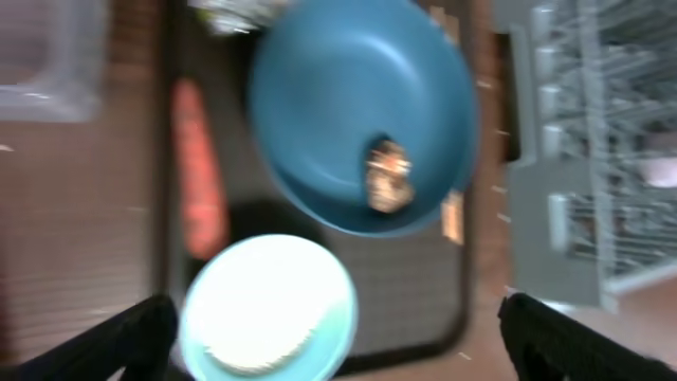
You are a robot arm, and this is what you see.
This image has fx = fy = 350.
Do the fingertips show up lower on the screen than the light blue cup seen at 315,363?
Nope.
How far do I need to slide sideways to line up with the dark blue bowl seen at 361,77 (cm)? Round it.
2 centimetres to the right.
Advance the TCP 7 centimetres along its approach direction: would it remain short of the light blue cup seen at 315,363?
Yep.
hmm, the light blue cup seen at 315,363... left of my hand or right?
Left.
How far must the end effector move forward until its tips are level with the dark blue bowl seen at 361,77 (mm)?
266 millimetres.
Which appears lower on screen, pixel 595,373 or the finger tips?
Pixel 595,373.
